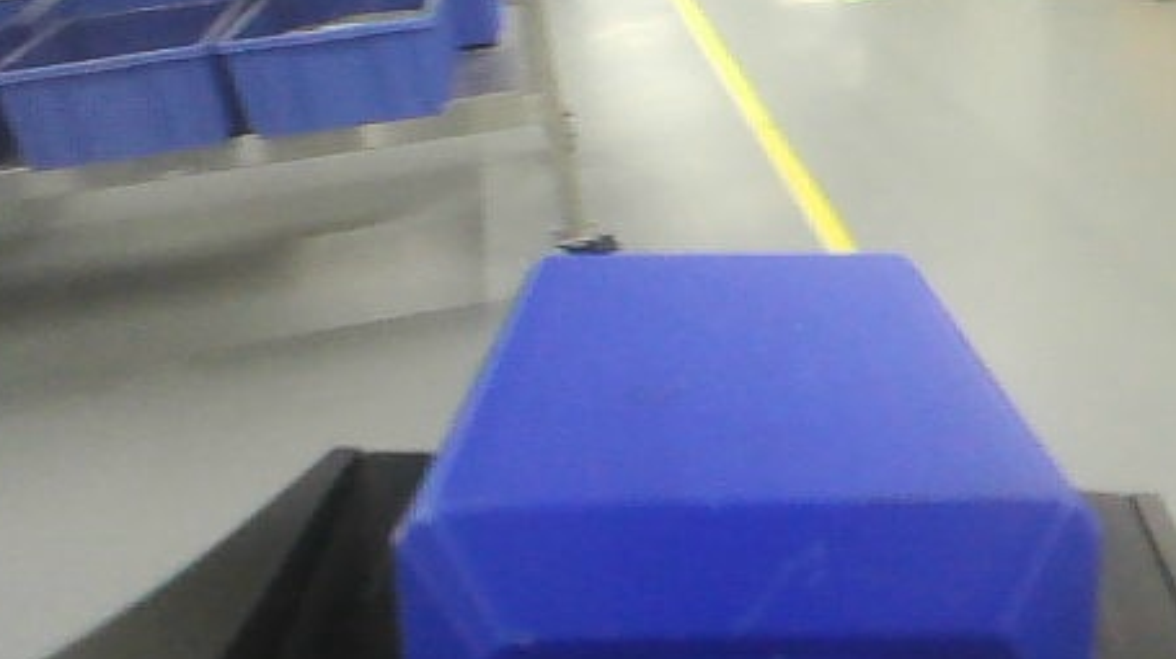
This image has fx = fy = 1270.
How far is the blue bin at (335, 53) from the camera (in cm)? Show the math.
Actual span ≈ 35.9 cm
Endpoints: (227, 67), (451, 39)
Apparent span = √((451 − 227)² + (67 − 39)²) = 226 px
Depth = focal length × actual span ÷ apparent span = 1270 × 35.9 ÷ 226 = 201.7 cm
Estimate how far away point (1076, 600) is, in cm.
7.8
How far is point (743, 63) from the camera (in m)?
3.362
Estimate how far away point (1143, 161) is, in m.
2.570
